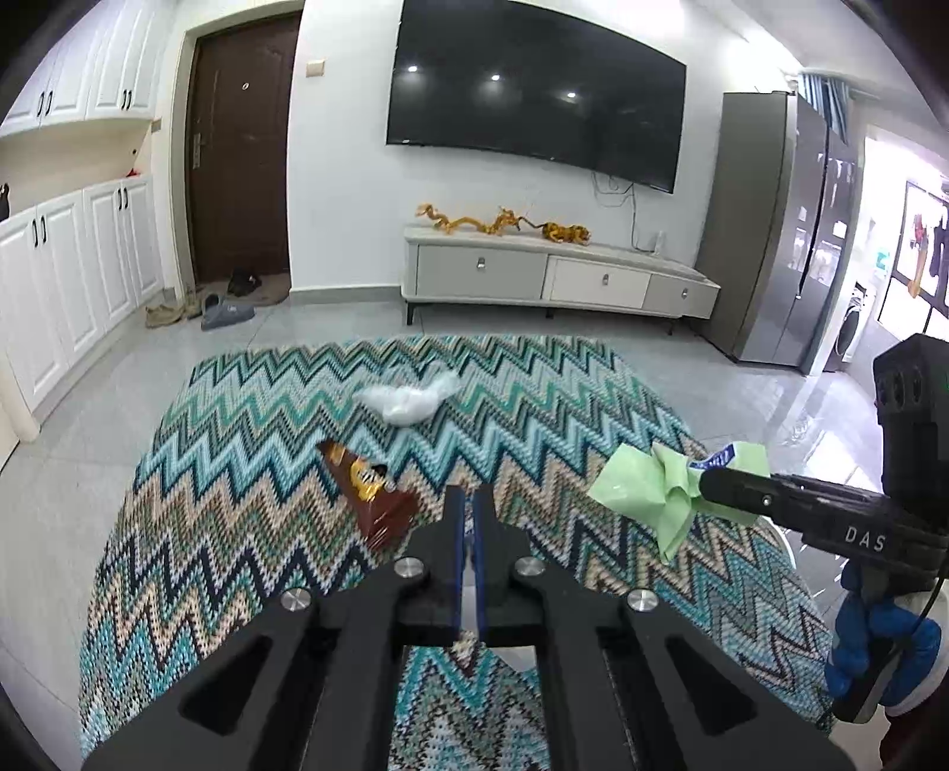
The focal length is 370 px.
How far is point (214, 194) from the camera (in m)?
1.690
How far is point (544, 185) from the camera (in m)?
1.567
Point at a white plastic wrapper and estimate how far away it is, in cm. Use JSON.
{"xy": [403, 405], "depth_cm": 32.0}
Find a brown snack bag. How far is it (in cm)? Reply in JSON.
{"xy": [384, 509], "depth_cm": 22.3}
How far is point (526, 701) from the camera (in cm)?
15.0
